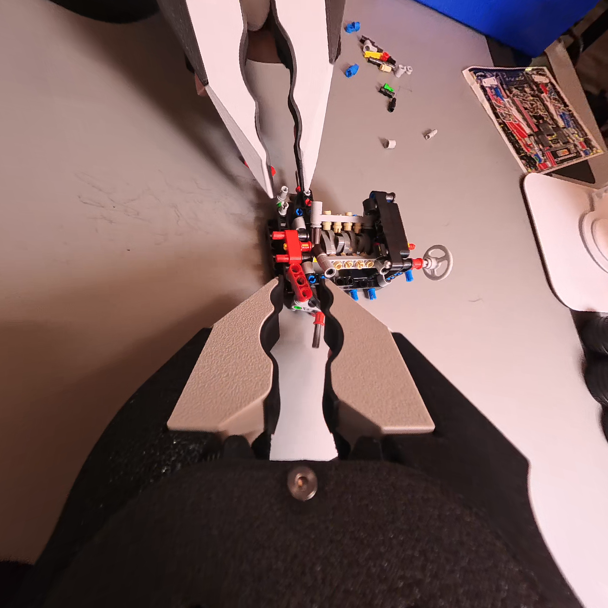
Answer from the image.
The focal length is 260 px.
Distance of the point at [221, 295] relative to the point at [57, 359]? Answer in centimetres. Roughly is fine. 9 centimetres
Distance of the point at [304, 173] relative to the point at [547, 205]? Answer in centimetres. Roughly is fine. 31 centimetres
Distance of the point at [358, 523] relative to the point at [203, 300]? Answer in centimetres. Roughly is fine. 15 centimetres
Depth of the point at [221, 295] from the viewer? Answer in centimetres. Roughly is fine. 17 centimetres
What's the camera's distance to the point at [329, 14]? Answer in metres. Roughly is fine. 0.13 metres
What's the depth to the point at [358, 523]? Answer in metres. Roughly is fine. 0.04 metres
